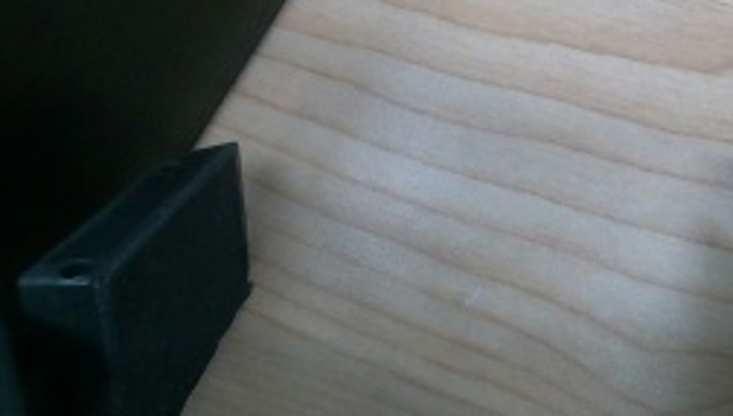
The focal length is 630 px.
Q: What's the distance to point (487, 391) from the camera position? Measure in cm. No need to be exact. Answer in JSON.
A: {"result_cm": 9}
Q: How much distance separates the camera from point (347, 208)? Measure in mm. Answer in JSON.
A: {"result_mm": 108}
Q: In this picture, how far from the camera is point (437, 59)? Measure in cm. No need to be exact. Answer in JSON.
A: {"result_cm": 12}
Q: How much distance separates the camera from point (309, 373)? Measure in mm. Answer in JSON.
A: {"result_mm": 98}
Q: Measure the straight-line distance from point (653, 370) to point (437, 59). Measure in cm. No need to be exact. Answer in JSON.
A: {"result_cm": 7}
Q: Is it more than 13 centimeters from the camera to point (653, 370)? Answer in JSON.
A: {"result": false}
